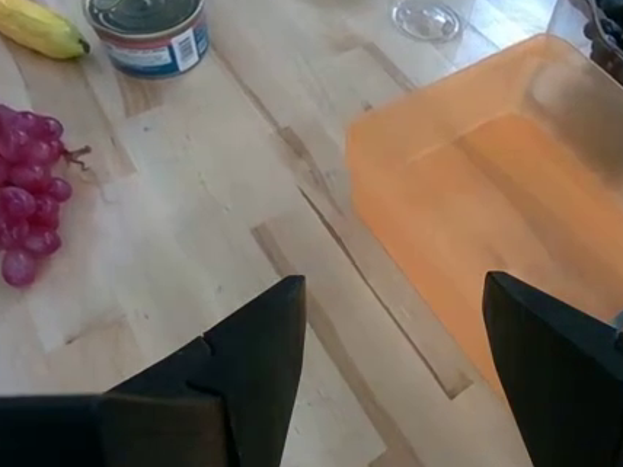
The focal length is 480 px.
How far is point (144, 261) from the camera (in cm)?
29.2
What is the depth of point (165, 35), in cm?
34.1
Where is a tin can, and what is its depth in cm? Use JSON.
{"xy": [144, 3], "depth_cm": 35.0}
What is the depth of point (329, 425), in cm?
25.4
